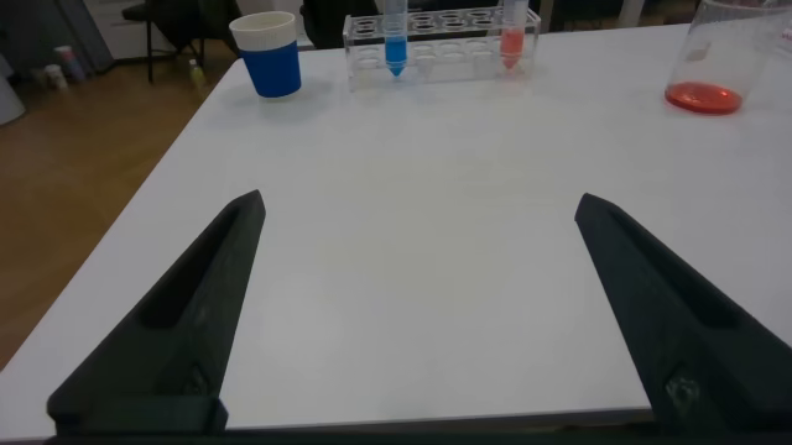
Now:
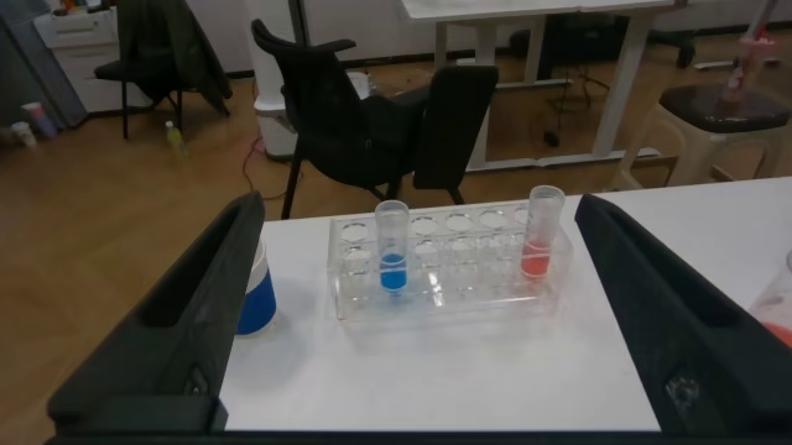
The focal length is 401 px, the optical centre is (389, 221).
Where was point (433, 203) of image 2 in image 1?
hidden
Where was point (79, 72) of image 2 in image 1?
[107, 18]
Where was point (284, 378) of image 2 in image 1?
[308, 116]
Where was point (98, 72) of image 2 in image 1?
[125, 12]
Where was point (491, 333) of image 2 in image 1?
[474, 94]
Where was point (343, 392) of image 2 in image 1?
[354, 121]
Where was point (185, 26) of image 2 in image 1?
out of view
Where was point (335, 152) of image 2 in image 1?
hidden
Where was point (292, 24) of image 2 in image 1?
out of view
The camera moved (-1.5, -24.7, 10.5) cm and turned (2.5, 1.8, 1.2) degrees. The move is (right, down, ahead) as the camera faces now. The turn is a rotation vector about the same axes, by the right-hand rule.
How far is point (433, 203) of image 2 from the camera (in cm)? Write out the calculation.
In image 1: hidden, so can't triangulate
Depth by eye ≈ 173.4 cm
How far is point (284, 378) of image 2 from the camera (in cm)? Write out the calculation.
In image 1: (308, 116)
Lens distortion: small
With the camera's turn undone = (308, 116) rotated by (-2.5, -1.8, -1.2) degrees = (294, 136)
Parallax in y = 136 − 378 = -242 px
Pixels from centre = 136 − 221 = -85 px
Depth = (focal length × move down − pixels from centre × move ahead) / parallax = (401 × (-24.7) − (-85) × 10.5) / (-242) = (-9904.7 − (-892.5)) / (-242) = -9012.2 / (-242) = 37.2 cm
